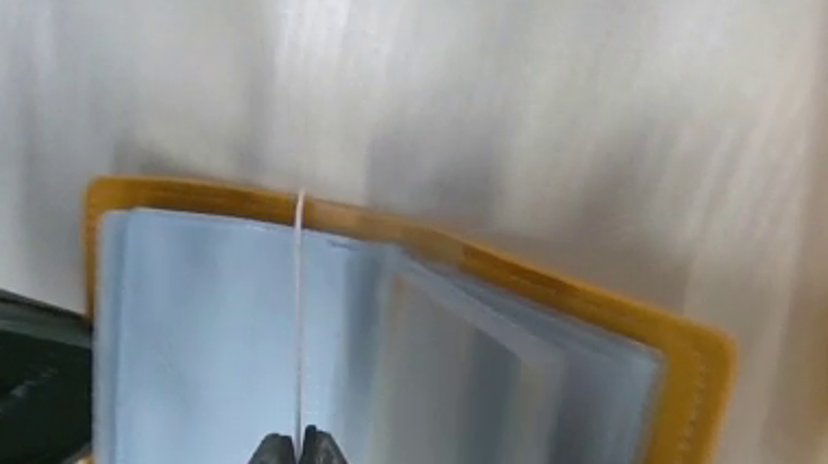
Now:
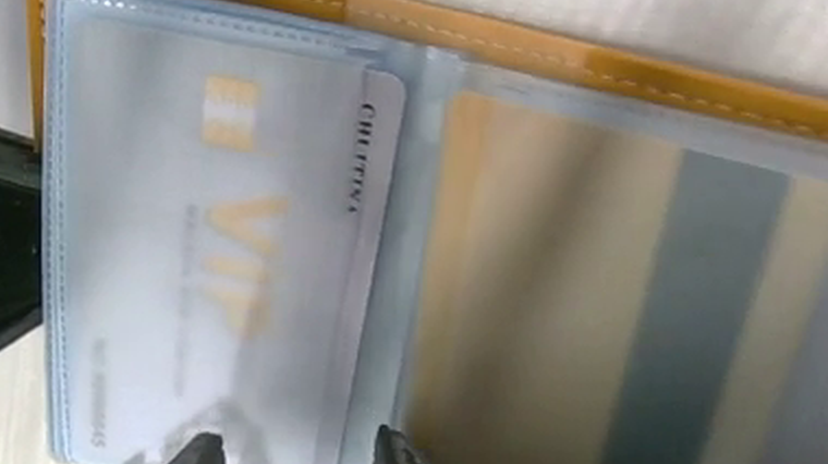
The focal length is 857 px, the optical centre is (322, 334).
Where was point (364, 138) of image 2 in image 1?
moved
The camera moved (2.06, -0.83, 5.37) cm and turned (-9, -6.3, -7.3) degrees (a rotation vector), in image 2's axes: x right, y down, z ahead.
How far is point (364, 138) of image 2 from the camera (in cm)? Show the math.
Match in image 1: it moved, so can't triangulate
Estimated depth ~ 13.1 cm
